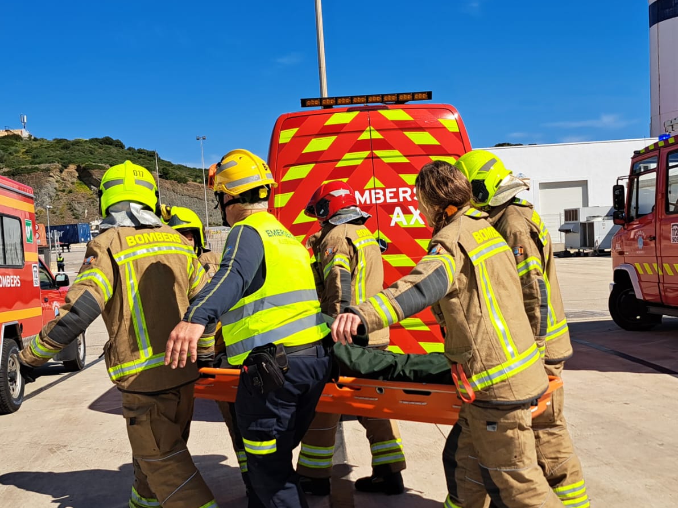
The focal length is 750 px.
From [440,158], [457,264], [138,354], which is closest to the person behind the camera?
[457,264]

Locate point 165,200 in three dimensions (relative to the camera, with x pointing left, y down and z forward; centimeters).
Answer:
(1825, -559, 7959)

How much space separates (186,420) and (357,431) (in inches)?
115

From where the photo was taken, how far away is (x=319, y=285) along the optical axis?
4.98 meters

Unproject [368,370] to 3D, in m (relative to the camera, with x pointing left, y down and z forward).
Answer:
(-0.16, 0.62, 3.89)

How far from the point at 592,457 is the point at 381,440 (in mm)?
1657

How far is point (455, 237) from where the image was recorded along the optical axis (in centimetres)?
313

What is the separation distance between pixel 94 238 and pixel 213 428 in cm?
339

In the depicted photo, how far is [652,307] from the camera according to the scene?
10.9 m

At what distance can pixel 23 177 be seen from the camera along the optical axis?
237ft

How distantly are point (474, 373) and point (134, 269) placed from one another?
1.78 meters

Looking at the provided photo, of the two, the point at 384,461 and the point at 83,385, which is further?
the point at 83,385

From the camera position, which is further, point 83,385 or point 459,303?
point 83,385

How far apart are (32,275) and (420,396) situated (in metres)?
6.50

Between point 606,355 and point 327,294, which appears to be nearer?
point 327,294

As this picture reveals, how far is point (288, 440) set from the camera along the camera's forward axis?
3.38 metres

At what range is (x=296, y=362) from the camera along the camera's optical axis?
11.0 ft

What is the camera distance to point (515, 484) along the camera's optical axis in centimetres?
307

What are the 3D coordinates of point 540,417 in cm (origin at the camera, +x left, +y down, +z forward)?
(-106, 86, 386)

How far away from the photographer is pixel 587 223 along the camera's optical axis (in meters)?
38.1

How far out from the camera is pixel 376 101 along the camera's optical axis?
6281 millimetres

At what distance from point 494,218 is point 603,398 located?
12.1ft

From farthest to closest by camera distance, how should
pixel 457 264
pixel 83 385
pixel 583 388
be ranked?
pixel 83 385 → pixel 583 388 → pixel 457 264
